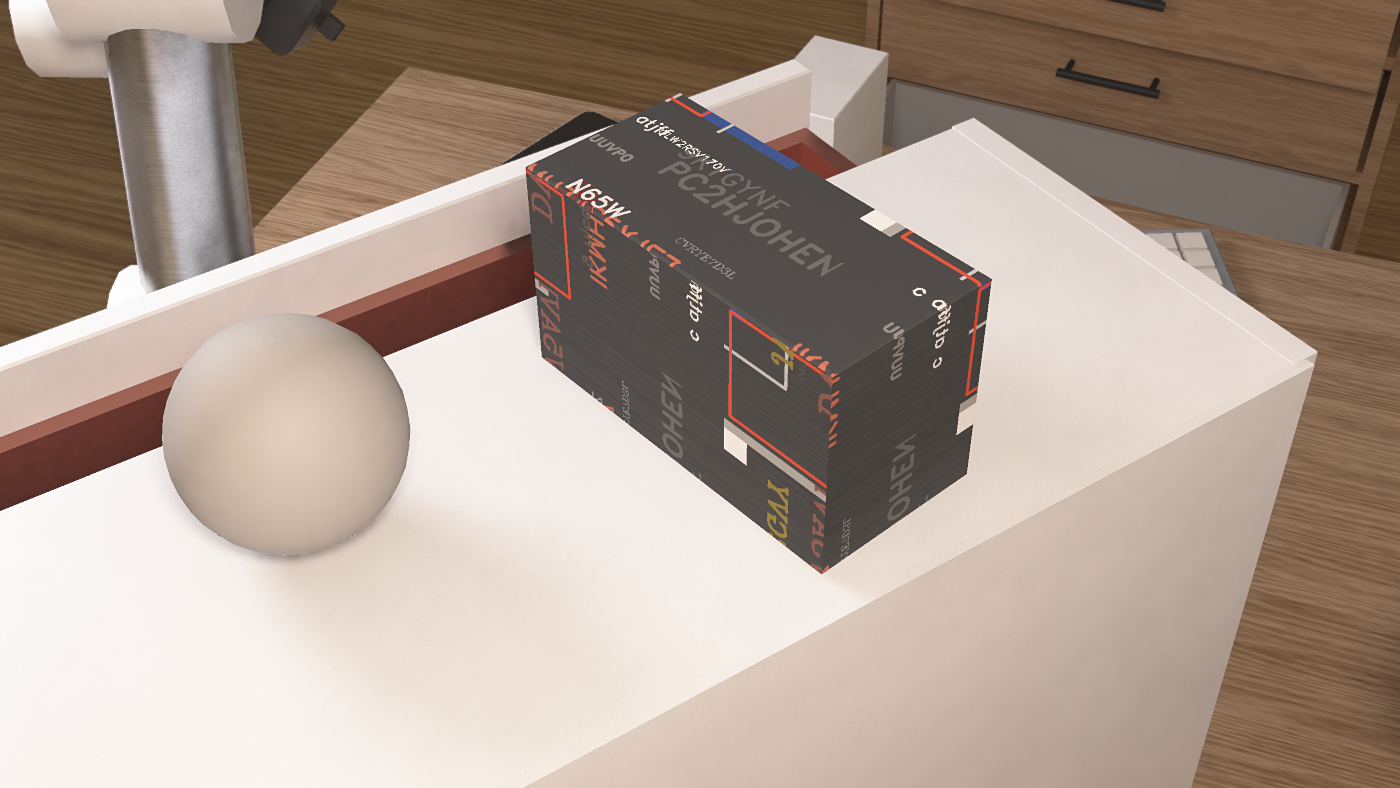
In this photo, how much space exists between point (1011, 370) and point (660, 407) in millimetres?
117

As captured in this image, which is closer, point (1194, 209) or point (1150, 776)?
point (1150, 776)

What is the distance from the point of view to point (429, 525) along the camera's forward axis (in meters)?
0.507

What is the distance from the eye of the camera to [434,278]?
0.660 metres

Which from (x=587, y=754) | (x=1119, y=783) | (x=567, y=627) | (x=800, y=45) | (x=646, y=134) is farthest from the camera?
(x=800, y=45)

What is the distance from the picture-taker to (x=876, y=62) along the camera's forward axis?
113.5cm

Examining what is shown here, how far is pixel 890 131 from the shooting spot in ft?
7.643

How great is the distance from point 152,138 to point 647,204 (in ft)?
1.022

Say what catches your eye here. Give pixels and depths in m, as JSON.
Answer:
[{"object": "ball", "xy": [286, 434], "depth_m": 0.455}]

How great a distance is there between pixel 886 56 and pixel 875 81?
0.020 metres

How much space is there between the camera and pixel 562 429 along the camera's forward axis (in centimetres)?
53.8

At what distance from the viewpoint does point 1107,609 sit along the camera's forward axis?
571mm

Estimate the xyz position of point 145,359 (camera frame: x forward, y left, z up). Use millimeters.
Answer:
(611, 192, 12)

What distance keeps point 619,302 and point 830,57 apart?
669 mm

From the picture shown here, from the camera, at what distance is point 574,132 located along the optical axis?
123.2 centimetres

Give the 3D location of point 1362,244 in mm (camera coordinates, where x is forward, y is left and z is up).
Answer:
(2228, -838, 189)

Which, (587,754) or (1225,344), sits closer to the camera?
(587,754)

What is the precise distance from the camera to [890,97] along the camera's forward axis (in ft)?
7.493
